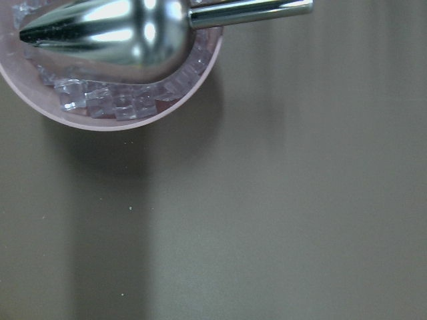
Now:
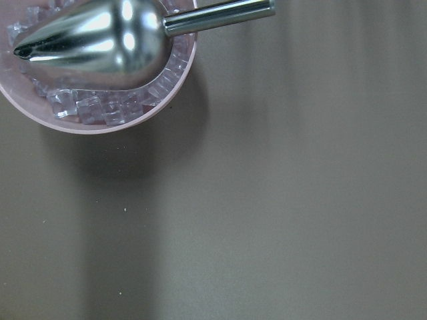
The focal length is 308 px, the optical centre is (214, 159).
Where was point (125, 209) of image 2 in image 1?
[130, 208]
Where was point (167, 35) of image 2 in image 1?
[191, 28]
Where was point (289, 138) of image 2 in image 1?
[305, 142]
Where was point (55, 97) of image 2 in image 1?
[63, 87]
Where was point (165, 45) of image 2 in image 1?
[189, 38]
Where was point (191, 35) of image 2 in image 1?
[215, 28]
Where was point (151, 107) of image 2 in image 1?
[166, 102]
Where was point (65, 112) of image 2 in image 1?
[73, 104]
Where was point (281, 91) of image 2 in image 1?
[300, 92]
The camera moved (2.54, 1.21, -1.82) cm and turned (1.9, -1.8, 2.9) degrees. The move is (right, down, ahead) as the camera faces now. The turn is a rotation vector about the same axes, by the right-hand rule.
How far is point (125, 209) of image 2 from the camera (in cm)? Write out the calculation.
In image 1: (130, 208)
Lens distortion: small
Without the rotation = (130, 208) rotated by (-1.9, 1.8, -2.9) degrees = (143, 222)
Shift in x = 143 - 125 = 18 px
Pixels from centre = 143 - 214 = -71 px
Depth = (focal length * move right - pixels from centre * move ahead) / shift = (308 * 2.54 - (-71) * (-1.82)) / 18 = (782.32 - 129.22) / 18 = 653.1 / 18 = 36.3 cm
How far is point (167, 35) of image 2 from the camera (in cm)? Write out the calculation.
In image 1: (191, 28)
Lens distortion: small
Without the rotation = (191, 28) rotated by (-1.9, 1.8, -2.9) degrees = (195, 41)
Shift in x = 195 - 167 = 28 px
Pixels from centre = 195 - 214 = -19 px
Depth = (focal length * move right - pixels from centre * move ahead) / shift = (308 * 2.54 - (-19) * (-1.82)) / 28 = (782.32 - 34.58) / 28 = 747.74 / 28 = 26.7 cm
